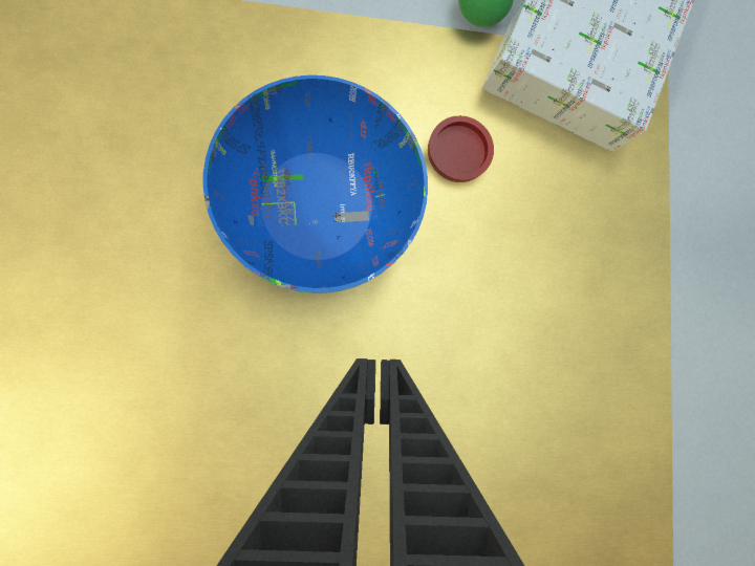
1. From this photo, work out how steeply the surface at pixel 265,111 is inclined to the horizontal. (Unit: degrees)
76 deg.
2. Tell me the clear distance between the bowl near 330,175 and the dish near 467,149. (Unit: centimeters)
3.7 cm.
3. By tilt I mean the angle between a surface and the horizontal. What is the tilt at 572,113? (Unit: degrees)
90 deg.
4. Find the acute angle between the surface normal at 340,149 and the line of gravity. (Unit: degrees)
42 deg.
